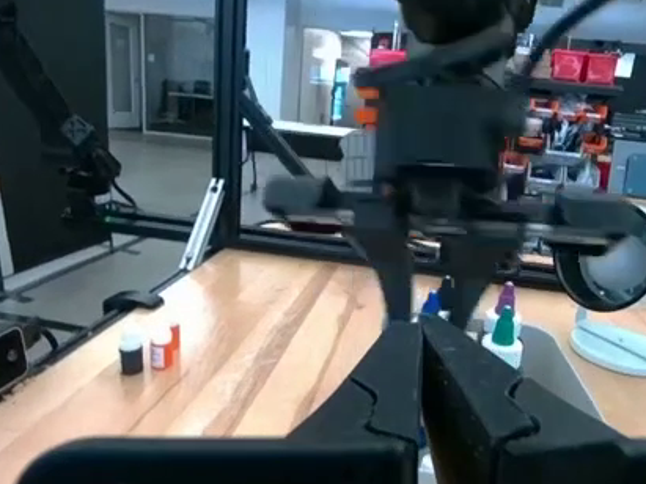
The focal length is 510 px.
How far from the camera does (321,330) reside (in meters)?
0.561

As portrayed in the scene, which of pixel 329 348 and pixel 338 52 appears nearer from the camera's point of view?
pixel 329 348

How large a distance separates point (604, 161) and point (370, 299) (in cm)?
192.1

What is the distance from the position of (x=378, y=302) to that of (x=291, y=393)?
233 mm

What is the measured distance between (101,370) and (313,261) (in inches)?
14.69

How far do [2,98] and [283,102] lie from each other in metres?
2.509

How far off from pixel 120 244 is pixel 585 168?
2685 mm

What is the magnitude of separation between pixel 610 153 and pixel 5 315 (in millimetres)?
2693

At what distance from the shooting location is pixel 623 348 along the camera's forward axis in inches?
20.81

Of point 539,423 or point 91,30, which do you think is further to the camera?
point 91,30

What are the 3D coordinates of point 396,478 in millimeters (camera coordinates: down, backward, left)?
(16, -35, -5)

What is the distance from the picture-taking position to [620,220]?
0.729 feet

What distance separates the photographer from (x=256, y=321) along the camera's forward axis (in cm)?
57.3

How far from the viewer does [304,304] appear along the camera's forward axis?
628 mm

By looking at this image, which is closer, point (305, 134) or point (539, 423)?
point (539, 423)

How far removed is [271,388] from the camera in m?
0.449

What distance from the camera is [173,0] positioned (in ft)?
14.960

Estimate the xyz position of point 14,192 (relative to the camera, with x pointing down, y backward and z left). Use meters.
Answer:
(-0.237, -2.576, 1.469)

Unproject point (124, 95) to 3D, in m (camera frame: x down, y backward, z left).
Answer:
(-1.311, -4.723, 1.753)

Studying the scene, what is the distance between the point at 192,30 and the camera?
15.024 ft

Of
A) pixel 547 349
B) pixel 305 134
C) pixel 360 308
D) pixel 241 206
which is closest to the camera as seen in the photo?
pixel 547 349

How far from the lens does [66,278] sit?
2718mm

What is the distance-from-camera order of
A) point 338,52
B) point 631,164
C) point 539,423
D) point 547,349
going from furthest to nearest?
point 338,52 > point 631,164 > point 547,349 > point 539,423
